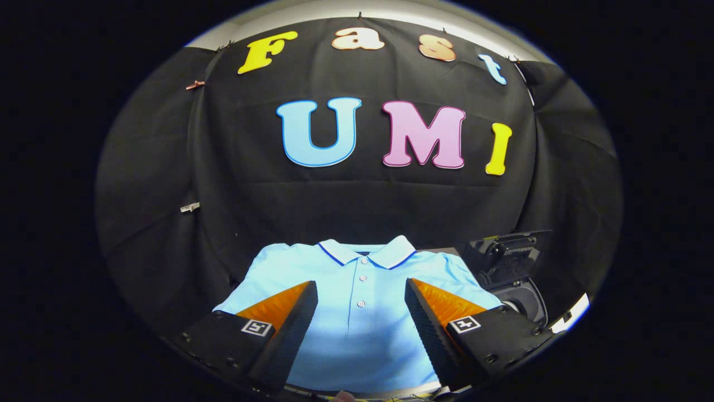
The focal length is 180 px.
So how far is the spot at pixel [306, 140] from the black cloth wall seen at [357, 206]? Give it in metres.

Estimated: 0.364 meters.

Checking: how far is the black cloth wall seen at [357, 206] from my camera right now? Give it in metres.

0.749 meters from the camera.

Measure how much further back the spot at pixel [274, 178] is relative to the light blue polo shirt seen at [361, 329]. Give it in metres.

0.526 meters, approximately.

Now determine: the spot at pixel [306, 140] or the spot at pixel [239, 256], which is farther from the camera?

My answer is the spot at pixel [239, 256].

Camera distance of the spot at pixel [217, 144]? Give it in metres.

The camera is 0.592 meters from the spot at pixel [217, 144].

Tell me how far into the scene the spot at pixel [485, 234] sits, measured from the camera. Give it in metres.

I'd estimate 0.821 meters.

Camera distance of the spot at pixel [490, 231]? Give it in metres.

Roughly 0.816 meters.

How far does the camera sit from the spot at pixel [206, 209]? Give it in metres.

It's about 0.675 meters away.

